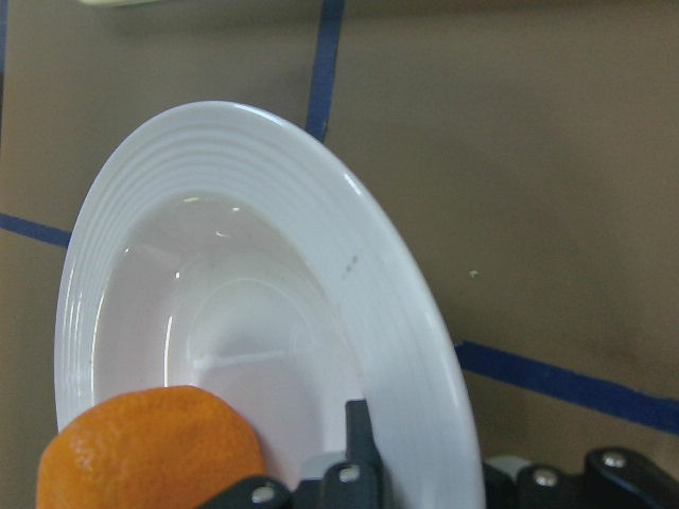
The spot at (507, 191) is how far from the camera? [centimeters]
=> Around 15.8 cm.
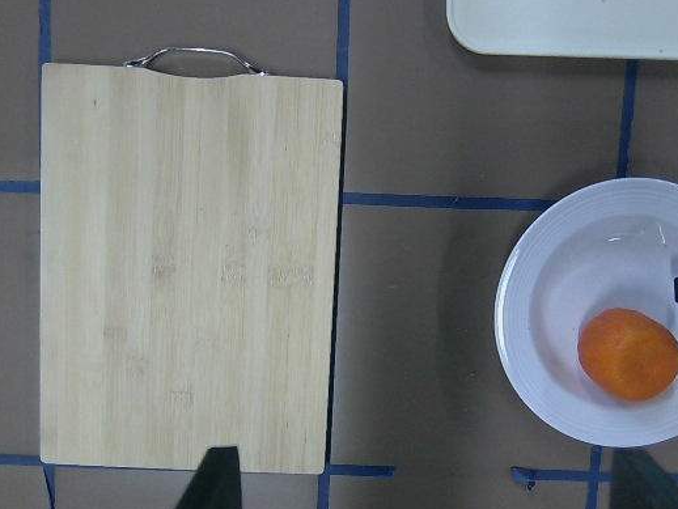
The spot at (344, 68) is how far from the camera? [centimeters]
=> Around 50.0 cm.
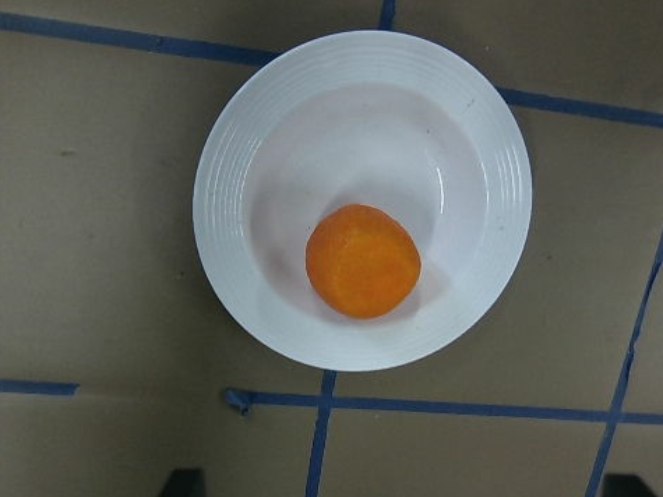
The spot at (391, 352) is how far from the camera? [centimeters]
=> Around 44.8 cm.
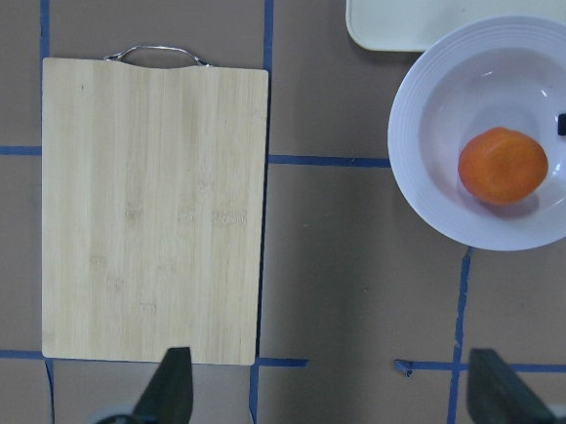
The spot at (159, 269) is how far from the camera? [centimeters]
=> Around 50.7 cm.
